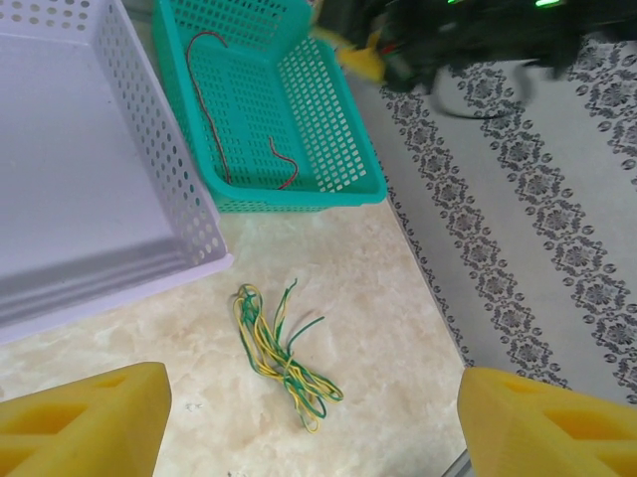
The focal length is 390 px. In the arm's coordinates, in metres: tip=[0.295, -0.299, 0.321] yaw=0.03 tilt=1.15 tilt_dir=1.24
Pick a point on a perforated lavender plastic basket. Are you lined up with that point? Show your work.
Perforated lavender plastic basket: at (109, 218)
Where the gripper would land if lowered vertically: (71, 453)
Offset right in the image ~ -0.029 m, ignoring height (the point only appears right of the landing spot because of the viewpoint)
Offset up in the image ~ 0.206 m
Image right, in the arm's axes = (cos(yaw), sin(yaw)) = (cos(0.03), sin(0.03)) = (1.000, 0.030)
Image up, in the arm's axes = (-sin(yaw), cos(yaw)) = (-0.030, 1.000)
Move = offset right * image right + offset up * image up = -0.029 * (1.000, 0.030) + 0.206 * (-0.030, 1.000) = (-0.035, 0.205) m
Goal = tip + move = (0.295, -0.299) + (-0.035, 0.205) = (0.260, -0.094) m
Length of the move = sqrt((-0.035)**2 + 0.205**2) = 0.208 m
Lined up (within 0.02 m)? 0.208 >= 0.02, so no
